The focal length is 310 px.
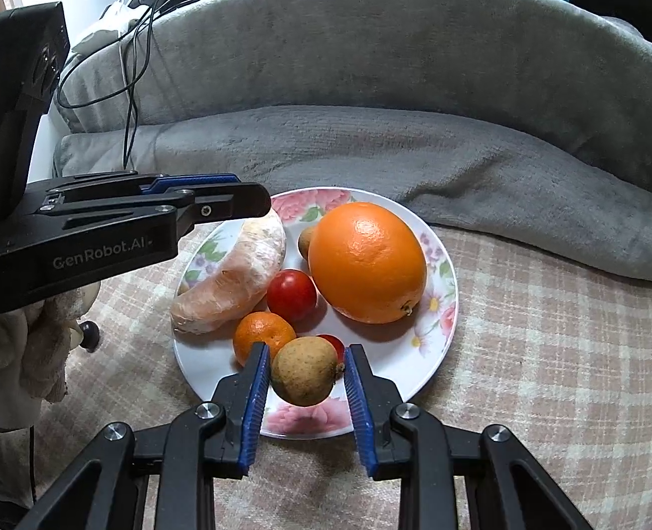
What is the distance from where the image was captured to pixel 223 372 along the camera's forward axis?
6.46 inches

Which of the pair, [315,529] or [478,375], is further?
[478,375]

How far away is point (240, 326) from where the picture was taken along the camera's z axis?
16.8 centimetres

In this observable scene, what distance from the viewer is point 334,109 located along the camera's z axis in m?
0.24

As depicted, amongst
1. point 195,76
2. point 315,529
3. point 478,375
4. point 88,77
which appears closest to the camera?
point 315,529

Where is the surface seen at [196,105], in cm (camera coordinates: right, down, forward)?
(-14.1, -18.1, 29.2)

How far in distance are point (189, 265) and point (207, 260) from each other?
0.045 feet

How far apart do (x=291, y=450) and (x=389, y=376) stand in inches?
2.78

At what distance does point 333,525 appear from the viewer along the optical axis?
0.12 m

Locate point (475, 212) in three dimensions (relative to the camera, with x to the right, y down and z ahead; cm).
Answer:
(12.0, -4.2, 22.5)

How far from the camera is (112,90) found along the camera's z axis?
0.965ft

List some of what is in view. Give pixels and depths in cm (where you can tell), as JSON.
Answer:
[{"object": "tomato", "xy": [292, 295], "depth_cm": 18.0}, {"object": "small mandarin", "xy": [264, 334]}, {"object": "brown round fruit", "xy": [305, 370], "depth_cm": 11.0}]

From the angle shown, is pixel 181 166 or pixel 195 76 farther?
pixel 181 166

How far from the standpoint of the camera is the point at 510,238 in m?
0.22

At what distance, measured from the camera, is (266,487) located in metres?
0.14

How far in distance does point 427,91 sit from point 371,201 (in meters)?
0.11

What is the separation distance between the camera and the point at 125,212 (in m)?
0.09

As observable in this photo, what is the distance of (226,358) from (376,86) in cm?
23.5
